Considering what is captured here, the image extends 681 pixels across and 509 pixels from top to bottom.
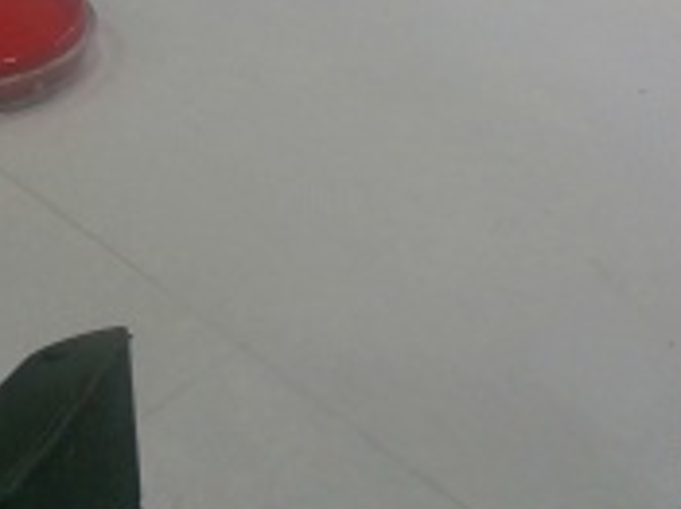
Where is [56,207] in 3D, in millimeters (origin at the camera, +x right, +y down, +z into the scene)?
(-74, -12, 223)

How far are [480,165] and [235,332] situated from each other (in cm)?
9.8

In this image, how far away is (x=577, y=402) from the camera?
0.185 metres

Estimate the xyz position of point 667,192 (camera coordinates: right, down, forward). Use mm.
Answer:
(95, -18, 250)

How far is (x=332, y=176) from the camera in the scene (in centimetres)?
24.3

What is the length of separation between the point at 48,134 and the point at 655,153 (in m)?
0.183

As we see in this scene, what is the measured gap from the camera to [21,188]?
22.9cm

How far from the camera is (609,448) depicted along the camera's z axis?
0.577 feet

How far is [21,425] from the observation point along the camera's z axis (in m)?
0.077

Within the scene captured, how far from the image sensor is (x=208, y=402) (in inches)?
7.01

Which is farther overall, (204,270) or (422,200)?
(422,200)

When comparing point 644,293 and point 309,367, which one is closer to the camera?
point 309,367

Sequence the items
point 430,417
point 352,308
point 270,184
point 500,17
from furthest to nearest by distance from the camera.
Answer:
point 500,17, point 270,184, point 352,308, point 430,417

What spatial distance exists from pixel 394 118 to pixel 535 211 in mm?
57

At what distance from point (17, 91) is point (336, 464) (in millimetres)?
158

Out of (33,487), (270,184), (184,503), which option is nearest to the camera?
(33,487)

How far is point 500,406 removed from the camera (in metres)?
0.183

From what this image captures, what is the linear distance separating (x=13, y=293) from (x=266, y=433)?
72 mm

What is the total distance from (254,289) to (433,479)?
6.6 cm

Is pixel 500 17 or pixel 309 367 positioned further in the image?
pixel 500 17

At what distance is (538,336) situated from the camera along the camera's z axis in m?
0.200

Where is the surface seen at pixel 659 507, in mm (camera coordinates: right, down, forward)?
(64, 51, 165)

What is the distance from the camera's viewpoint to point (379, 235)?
22.5 cm
